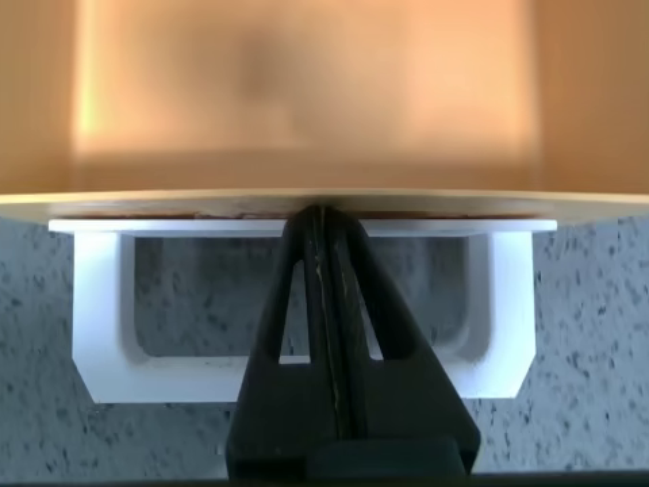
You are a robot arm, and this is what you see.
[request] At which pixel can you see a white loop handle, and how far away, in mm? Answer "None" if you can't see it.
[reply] column 104, row 325, 137 millimeters
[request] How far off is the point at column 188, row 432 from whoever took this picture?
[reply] 168 millimeters
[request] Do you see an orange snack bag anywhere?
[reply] no
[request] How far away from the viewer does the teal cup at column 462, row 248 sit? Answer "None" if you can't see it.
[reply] None
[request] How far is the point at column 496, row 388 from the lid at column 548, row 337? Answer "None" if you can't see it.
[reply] None
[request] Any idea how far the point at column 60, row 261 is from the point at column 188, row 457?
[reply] 93 millimeters
